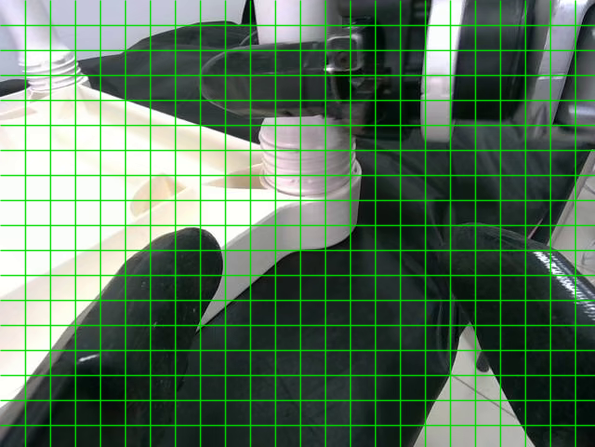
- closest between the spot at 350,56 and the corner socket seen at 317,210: the spot at 350,56
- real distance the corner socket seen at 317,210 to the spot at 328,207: 0.006 m
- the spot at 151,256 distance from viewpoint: 0.075 m
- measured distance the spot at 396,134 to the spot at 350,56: 0.040 m
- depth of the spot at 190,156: 0.254 m
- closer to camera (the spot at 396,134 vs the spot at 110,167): the spot at 396,134
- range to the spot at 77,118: 0.313 m
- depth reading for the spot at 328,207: 0.191 m
